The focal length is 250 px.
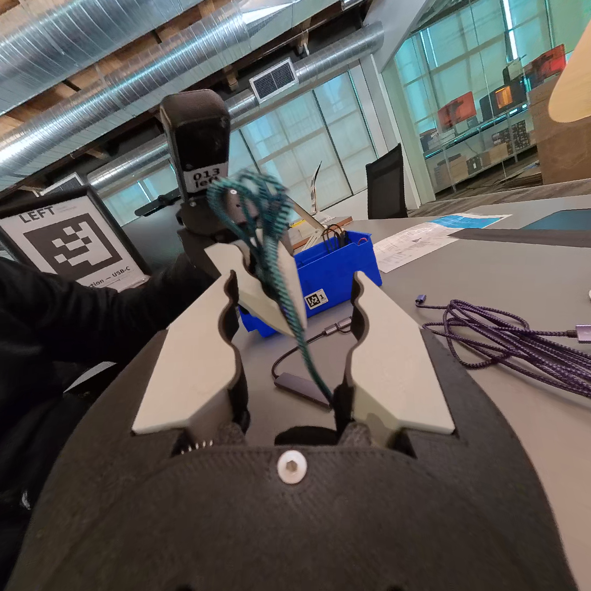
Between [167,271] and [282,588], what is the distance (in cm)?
38.2

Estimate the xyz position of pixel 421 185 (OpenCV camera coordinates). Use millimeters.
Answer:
(2408, -2096, 4736)

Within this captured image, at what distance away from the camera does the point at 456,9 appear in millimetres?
4020

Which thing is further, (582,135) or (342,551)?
(582,135)

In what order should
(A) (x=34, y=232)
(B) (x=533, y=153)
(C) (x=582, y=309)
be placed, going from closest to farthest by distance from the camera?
(C) (x=582, y=309)
(A) (x=34, y=232)
(B) (x=533, y=153)

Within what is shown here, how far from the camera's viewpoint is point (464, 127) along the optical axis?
4.310 m

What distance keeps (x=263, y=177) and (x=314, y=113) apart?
567.6cm

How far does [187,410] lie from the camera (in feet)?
0.208

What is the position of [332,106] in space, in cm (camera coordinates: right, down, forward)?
(70.1, -353.2, 464.6)

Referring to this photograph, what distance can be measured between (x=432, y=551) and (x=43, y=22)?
325.2 cm

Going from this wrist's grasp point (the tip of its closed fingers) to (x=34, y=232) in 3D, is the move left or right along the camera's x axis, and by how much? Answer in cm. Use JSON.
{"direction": "left", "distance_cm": 67.3}

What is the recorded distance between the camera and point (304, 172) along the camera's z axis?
4.933 m

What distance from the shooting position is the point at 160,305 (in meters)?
0.376

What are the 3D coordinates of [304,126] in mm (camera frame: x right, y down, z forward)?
(178, -3208, 4712)

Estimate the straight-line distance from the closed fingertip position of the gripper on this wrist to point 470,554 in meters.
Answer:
0.129

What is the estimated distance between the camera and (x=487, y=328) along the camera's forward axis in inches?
9.00

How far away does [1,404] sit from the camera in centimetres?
25.3

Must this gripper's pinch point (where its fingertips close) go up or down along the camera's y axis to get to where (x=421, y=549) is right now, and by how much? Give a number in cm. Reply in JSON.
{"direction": "down", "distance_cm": 5.6}

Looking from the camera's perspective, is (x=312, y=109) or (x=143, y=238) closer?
(x=143, y=238)

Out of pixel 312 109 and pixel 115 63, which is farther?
pixel 312 109

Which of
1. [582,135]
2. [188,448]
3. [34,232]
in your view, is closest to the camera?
[188,448]

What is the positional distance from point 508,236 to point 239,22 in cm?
346.3

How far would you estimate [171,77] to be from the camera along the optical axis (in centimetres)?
265.8

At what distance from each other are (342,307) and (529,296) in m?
0.264

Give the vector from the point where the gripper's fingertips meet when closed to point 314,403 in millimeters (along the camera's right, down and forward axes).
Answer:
(20, 135, 122)

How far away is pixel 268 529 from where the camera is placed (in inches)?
1.64

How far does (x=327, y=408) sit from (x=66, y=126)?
12.923ft
